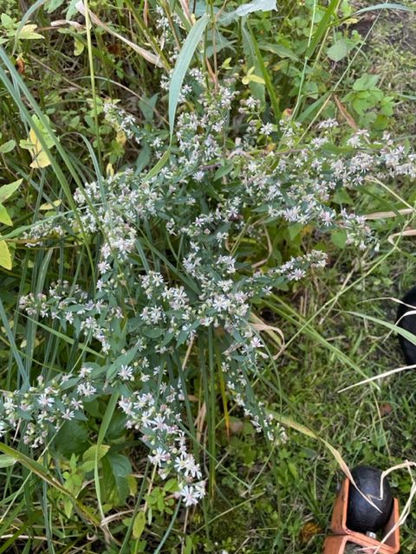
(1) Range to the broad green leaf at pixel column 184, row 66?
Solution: 62.9 centimeters
